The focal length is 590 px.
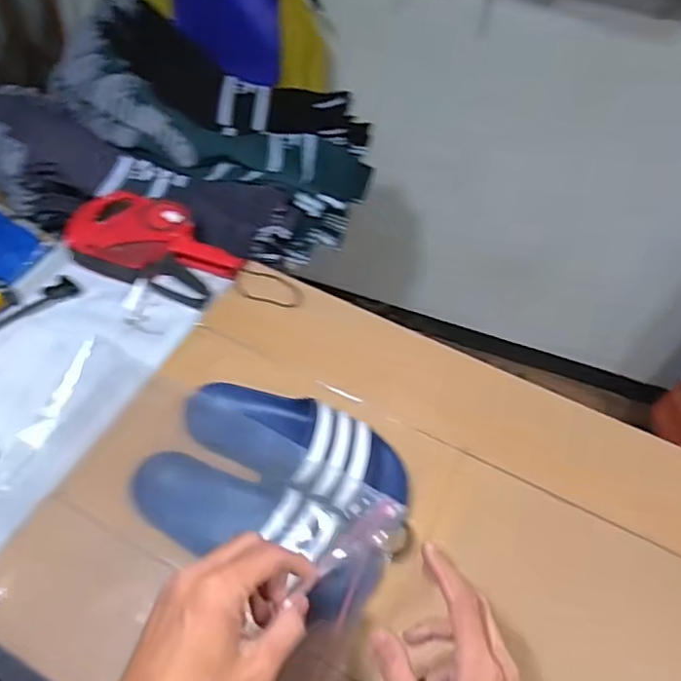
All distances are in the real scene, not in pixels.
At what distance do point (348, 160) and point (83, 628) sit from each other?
0.795m

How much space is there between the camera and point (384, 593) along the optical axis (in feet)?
1.929

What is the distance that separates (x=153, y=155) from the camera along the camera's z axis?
94.7cm

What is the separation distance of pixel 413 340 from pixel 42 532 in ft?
1.480

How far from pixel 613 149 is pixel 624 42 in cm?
27.1

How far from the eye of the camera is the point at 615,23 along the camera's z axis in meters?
1.445

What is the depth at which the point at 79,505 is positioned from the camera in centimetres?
58.0

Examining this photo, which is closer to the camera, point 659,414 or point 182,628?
point 182,628

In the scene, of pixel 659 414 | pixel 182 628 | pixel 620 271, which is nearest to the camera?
pixel 182 628

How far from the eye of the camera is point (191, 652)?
34.6cm

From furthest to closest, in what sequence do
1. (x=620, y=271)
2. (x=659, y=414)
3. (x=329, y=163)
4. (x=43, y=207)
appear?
(x=620, y=271), (x=659, y=414), (x=329, y=163), (x=43, y=207)

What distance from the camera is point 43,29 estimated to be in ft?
5.901

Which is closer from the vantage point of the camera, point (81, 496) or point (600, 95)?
point (81, 496)

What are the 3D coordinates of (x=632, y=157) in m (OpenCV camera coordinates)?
(0.788, -0.494, 1.611)

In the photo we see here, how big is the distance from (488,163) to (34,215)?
132.9cm

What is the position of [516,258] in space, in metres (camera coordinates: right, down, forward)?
(0.568, -0.263, 1.917)

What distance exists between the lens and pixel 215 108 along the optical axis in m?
1.042

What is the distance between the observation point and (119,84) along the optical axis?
3.156 ft

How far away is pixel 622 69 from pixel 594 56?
7.6 centimetres

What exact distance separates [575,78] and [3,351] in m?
1.514

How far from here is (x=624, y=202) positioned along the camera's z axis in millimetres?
1682

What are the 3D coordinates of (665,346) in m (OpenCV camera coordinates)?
(0.944, 0.017, 1.729)

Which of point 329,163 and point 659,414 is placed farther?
point 659,414
